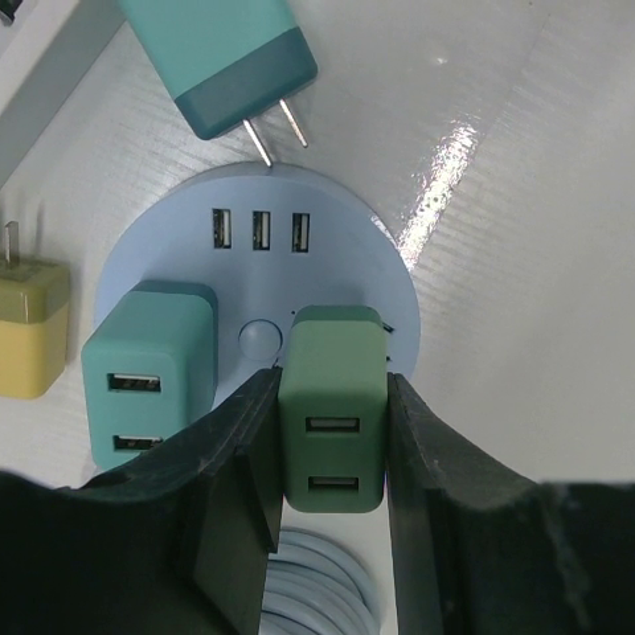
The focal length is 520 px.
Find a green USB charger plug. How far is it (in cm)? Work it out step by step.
Location: (229, 58)
Edges: (170, 96), (296, 26)
Apparent span = sqrt((296 - 170)^2 + (96 - 26)^2) = 144 px
Physical span: about 4.0 cm
Distance = focal length * physical span / apparent span = 520 * 4.0 / 144 = 14.4 cm
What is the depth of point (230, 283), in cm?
16.3
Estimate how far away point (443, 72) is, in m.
0.17
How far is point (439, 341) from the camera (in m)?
0.21
